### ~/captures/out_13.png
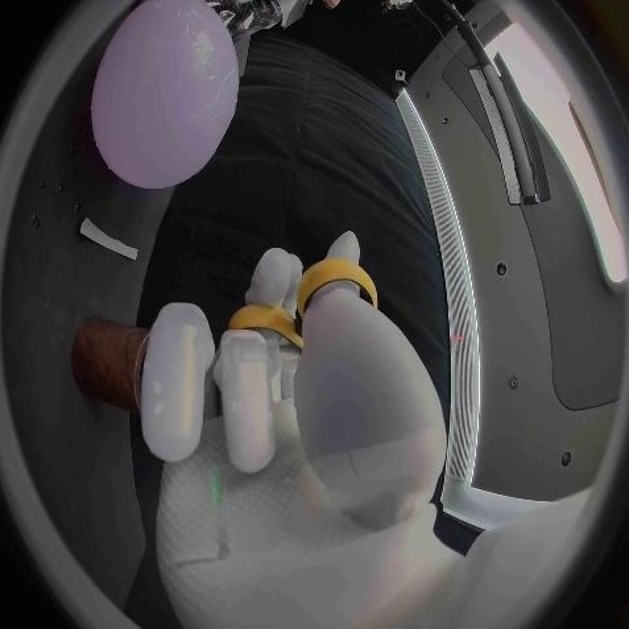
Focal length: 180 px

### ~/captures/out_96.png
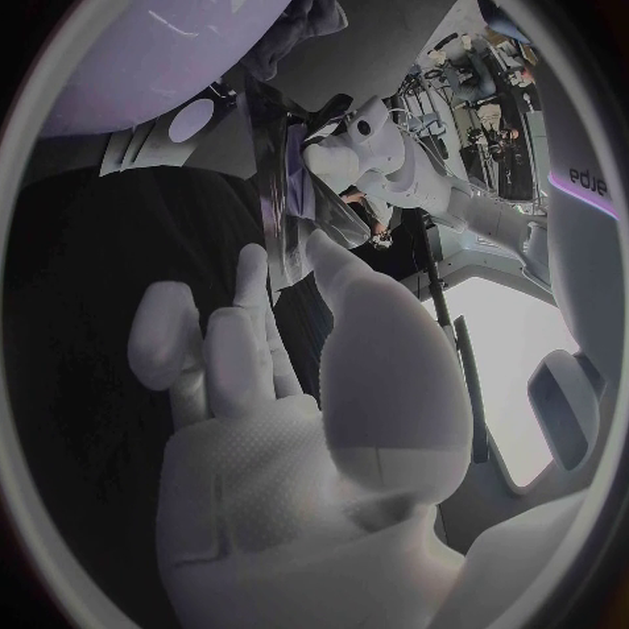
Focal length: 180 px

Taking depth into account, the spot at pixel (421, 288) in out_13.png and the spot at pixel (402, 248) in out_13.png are 25.3 cm apart.
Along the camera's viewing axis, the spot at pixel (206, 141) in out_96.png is 25.3 cm out.
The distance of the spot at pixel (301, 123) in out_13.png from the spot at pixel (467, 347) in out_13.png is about 166.2 cm.
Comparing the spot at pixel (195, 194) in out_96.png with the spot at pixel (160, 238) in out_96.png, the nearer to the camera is the spot at pixel (160, 238) in out_96.png.
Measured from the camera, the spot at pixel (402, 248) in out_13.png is 104.0 cm away.
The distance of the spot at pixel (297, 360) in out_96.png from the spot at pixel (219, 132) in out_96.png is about 112.3 cm.
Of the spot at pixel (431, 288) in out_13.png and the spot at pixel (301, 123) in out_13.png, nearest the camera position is the spot at pixel (301, 123) in out_13.png.
